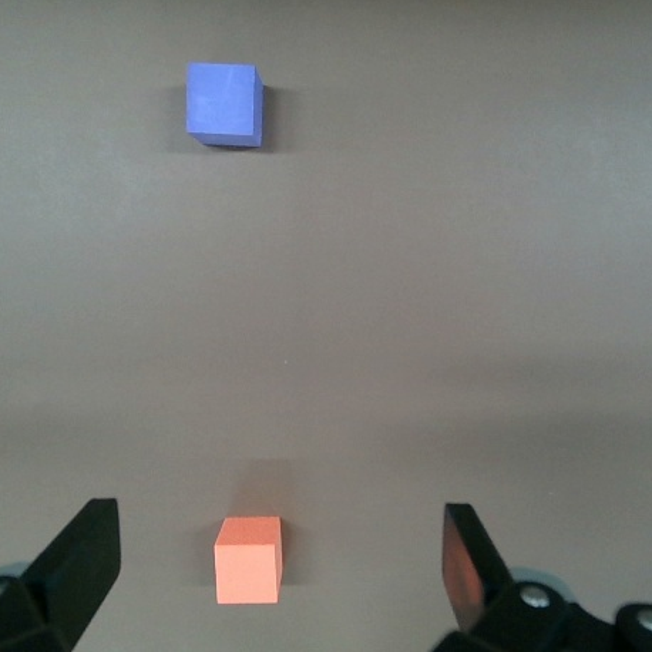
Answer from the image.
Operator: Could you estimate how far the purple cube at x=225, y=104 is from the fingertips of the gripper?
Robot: 401 mm
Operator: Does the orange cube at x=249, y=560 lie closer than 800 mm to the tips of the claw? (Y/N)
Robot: Y
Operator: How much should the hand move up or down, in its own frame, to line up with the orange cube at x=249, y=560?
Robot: down 226 mm
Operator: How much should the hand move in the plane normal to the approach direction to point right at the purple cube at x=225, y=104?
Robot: left 70 mm, up 202 mm
